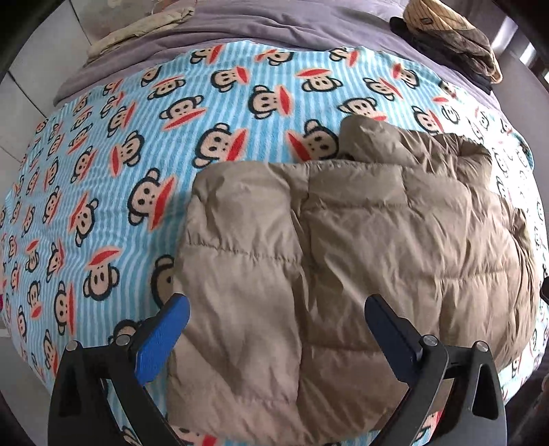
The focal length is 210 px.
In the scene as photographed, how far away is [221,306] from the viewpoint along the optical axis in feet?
0.462

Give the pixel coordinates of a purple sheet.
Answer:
(274, 24)

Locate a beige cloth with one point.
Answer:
(137,31)

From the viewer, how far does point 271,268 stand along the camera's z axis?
0.515ft

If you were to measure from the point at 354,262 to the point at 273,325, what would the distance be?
74 mm

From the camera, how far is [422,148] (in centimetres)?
20.0

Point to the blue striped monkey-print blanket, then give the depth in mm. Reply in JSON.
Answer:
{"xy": [137, 137], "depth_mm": 262}

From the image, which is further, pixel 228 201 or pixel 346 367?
pixel 228 201

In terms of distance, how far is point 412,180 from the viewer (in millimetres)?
159

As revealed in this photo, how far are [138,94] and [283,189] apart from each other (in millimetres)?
400

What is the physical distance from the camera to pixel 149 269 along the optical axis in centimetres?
21.1

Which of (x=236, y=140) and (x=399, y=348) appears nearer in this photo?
(x=399, y=348)

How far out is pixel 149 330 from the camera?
0.069 metres

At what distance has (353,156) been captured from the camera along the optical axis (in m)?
0.200

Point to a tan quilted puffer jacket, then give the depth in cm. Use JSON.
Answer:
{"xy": [360, 240], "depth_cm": 14.7}

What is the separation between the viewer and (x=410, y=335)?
6.6 cm

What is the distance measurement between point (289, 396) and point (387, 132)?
27.0 centimetres

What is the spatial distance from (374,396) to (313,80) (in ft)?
1.434

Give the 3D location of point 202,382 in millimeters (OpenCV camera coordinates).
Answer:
(-58, 116, 128)

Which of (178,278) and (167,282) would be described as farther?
(167,282)

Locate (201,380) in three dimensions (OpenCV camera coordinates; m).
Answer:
(-0.058, 0.114, 0.128)
